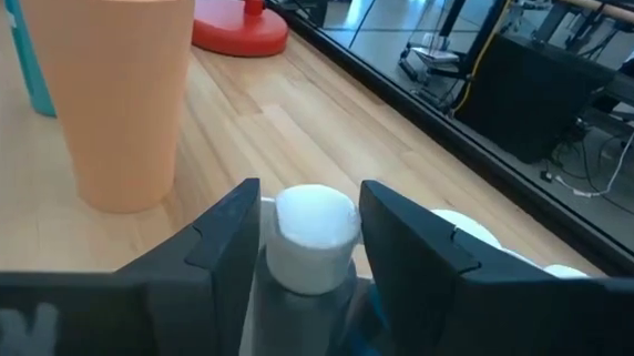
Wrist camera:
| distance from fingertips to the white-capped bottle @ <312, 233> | 1 centimetre |
